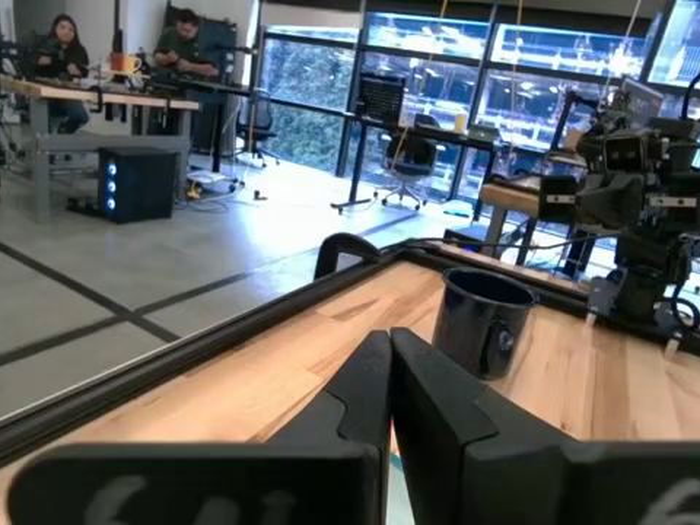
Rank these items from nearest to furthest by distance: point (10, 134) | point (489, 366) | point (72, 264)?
point (489, 366) → point (72, 264) → point (10, 134)

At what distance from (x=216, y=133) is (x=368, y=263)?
14.416 ft

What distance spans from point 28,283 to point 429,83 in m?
3.895

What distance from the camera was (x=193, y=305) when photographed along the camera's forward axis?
2349mm

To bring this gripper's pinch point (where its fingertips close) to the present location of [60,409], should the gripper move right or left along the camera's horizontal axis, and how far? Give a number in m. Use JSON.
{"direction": "left", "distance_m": 0.212}

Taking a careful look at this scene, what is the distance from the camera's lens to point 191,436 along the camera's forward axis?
0.341 metres

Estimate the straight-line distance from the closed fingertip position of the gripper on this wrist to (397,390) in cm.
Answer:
2.1

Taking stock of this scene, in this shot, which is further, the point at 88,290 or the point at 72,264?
the point at 72,264

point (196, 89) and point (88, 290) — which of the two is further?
point (196, 89)

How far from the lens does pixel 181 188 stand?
3825mm

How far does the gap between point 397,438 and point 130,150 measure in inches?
140.51

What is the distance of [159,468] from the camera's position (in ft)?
0.115

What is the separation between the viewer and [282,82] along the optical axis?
17.633 feet

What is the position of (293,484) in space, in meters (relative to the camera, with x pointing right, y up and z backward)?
(-0.004, -0.017, -0.036)

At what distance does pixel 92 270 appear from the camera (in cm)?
252.1

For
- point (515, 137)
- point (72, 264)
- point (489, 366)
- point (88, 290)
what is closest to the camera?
point (489, 366)

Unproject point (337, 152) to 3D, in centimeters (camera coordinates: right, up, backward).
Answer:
(-14.1, 124.0, -534.6)

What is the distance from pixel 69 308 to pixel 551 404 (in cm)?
219.9

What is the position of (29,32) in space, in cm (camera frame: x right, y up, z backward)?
(-216.8, 155.5, -315.0)

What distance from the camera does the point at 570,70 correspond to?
4.199 meters

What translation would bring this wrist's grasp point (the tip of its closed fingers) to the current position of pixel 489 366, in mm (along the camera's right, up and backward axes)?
(134, -87, -374)

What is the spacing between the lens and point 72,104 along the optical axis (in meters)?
3.256

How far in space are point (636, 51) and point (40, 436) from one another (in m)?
4.906

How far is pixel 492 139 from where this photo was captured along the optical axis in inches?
145.67

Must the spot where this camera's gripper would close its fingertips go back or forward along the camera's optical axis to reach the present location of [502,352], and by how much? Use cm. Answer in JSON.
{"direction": "forward", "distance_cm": 37.1}

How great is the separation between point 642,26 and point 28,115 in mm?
4789

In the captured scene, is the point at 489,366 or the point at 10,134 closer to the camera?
the point at 489,366
